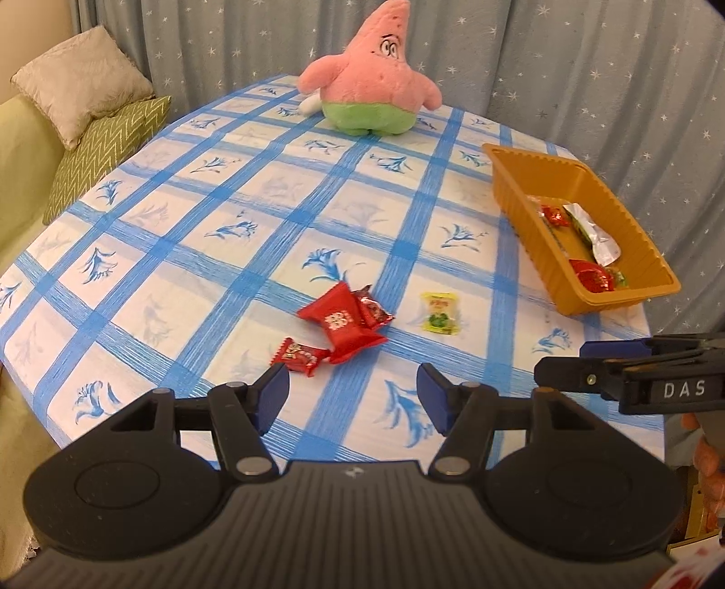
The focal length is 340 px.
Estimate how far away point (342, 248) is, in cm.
34.9
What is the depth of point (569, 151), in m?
0.688
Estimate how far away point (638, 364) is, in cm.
12.1
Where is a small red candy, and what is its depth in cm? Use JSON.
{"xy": [374, 316], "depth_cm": 27.8}
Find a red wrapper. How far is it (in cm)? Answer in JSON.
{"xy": [335, 309], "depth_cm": 26.4}
